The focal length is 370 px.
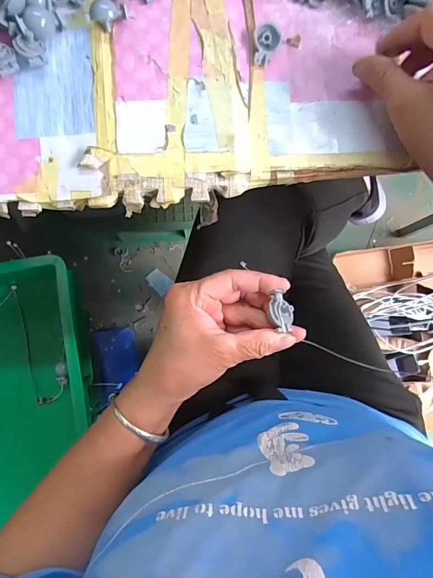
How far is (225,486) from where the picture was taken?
245 mm

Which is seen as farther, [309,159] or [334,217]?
[334,217]

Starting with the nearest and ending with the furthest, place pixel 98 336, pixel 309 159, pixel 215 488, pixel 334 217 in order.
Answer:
pixel 215 488 < pixel 309 159 < pixel 334 217 < pixel 98 336

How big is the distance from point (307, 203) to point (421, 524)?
0.321 metres

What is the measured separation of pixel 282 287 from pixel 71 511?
246mm

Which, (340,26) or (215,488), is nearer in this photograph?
(215,488)

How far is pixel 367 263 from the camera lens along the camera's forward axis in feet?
3.348

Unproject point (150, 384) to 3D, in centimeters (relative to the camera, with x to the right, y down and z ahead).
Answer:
(-5.3, 7.7, 29.4)

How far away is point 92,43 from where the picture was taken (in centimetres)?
31.4

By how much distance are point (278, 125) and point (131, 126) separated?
0.422ft

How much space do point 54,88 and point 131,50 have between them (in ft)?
0.243

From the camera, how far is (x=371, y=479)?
0.770 feet

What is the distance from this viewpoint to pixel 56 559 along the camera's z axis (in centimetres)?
28.3

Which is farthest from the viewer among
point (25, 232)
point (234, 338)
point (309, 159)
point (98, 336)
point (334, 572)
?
point (25, 232)

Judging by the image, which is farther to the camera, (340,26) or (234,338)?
(340,26)

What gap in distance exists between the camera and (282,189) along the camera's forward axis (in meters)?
0.405

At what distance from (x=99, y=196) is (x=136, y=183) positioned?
1.30 inches

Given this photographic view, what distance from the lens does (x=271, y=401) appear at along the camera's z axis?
1.211 ft

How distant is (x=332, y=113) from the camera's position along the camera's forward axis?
1.076ft

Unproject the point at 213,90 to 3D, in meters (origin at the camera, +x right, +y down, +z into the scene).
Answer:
(-0.003, -0.171, 0.315)

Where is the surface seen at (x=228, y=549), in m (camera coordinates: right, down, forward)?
(0.007, 0.145, 0.204)

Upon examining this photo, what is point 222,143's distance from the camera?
0.314m

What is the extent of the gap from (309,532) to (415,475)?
0.080 metres
